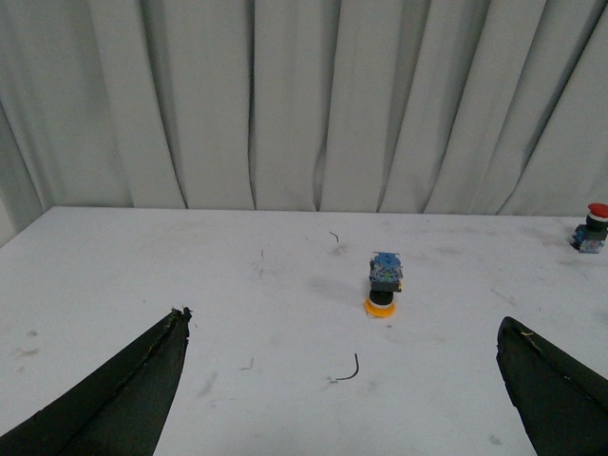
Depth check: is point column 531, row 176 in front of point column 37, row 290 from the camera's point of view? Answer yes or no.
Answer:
No.
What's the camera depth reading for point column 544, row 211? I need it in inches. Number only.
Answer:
27.8
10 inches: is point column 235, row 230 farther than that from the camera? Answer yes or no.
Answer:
Yes.
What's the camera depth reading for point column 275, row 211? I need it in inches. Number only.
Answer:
27.4
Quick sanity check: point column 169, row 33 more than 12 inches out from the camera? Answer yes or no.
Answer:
Yes.
